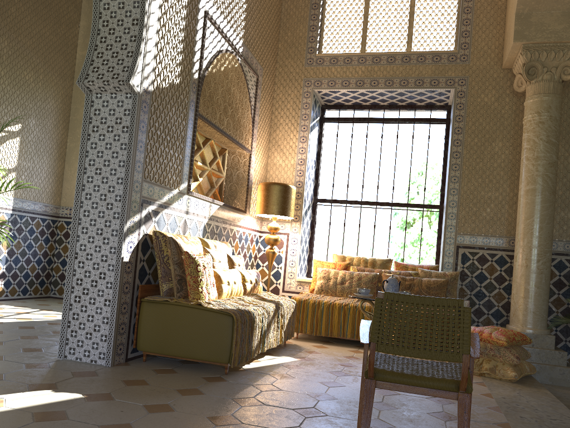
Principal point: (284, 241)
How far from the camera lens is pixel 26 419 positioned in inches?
145

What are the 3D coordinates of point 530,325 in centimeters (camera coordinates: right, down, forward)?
(404, 138, 812)

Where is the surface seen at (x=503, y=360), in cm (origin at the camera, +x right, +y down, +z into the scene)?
(302, 165, 681)

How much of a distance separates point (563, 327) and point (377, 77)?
588 cm

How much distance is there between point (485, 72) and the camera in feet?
30.9

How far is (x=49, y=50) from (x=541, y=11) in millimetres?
9977

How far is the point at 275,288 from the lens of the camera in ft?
33.6

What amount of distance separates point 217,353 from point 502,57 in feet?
25.6

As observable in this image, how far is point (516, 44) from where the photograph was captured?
8.35 metres

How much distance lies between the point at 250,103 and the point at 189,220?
3.12 m

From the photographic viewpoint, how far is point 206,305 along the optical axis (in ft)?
18.8

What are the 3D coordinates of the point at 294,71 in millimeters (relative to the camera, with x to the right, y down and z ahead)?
(206, -3592, 10428)

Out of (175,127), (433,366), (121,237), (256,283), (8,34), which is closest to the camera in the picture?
(433,366)

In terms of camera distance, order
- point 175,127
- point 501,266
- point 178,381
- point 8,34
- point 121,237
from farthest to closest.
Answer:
1. point 8,34
2. point 501,266
3. point 175,127
4. point 121,237
5. point 178,381

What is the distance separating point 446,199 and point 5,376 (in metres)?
7.81

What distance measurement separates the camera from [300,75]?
10.4m

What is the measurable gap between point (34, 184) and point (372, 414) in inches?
372

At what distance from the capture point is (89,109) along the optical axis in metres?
5.75

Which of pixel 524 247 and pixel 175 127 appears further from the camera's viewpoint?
pixel 524 247

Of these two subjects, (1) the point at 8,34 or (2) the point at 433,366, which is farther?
(1) the point at 8,34

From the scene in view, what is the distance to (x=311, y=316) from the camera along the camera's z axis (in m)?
8.66

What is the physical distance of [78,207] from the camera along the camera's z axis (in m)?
5.71

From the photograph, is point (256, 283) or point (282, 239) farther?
point (282, 239)
